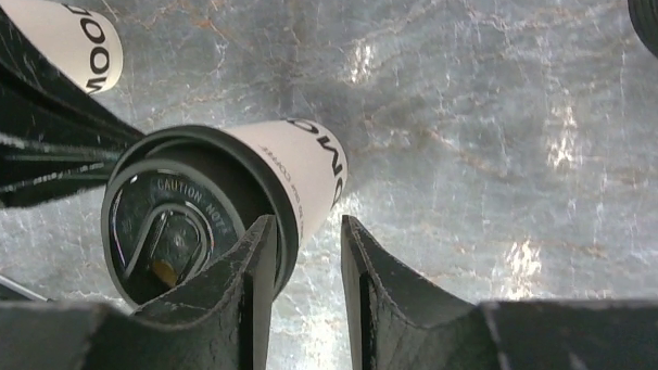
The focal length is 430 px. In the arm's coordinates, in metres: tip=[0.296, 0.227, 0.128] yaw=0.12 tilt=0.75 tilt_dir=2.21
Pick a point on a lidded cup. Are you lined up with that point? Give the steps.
Lidded cup: pixel (282, 158)
Going straight down, the gripper lands at: (392, 157)
Offset right in the picture ≈ -0.024 m
Offset up in the picture ≈ 0.016 m
Picture right, in the arm's axes = (cos(yaw), sin(yaw)) = (cos(0.12), sin(0.12)) = (0.993, 0.120)
Picture up, in the arm's axes = (-sin(yaw), cos(yaw)) = (-0.120, 0.993)
Move = offset right × picture right + offset up × picture up = -0.024 × (0.993, 0.120) + 0.016 × (-0.120, 0.993) = (-0.026, 0.013) m
Goal = tip + move = (0.296, 0.227) + (-0.026, 0.013) = (0.270, 0.240) m
Distance to move = √((-0.026)² + 0.013²) = 0.029 m
Lined up (within 0.02 m)? 0.029 ≥ 0.02, so no
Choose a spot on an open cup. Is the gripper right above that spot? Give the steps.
Open cup: pixel (77, 46)
Going straight down, the gripper lands at: (392, 157)
Offset right in the picture ≈ -0.201 m
Offset up in the picture ≈ 0.068 m
Picture right, in the arm's axes = (cos(yaw), sin(yaw)) = (cos(0.12), sin(0.12)) = (0.993, 0.120)
Picture up, in the arm's axes = (-sin(yaw), cos(yaw)) = (-0.120, 0.993)
Move = offset right × picture right + offset up × picture up = -0.201 × (0.993, 0.120) + 0.068 × (-0.120, 0.993) = (-0.208, 0.043) m
Goal = tip + move = (0.296, 0.227) + (-0.208, 0.043) = (0.088, 0.270) m
Distance to move = √((-0.208)² + 0.043²) = 0.212 m
Lined up (within 0.02 m)? 0.212 ≥ 0.02, so no
